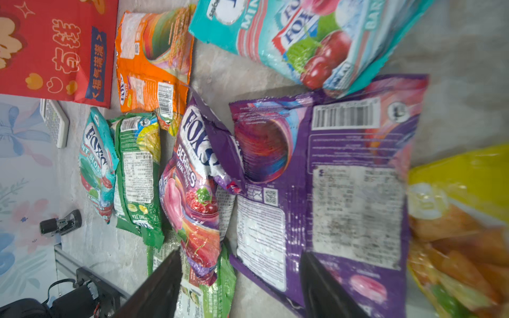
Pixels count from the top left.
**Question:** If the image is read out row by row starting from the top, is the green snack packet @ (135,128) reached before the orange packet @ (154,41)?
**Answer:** no

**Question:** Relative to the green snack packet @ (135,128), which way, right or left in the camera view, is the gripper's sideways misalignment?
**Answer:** right

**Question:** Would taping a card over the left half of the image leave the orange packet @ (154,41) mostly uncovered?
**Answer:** no

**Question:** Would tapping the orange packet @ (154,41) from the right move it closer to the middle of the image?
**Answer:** no

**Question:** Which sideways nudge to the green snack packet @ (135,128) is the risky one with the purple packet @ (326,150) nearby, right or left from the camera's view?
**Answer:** right

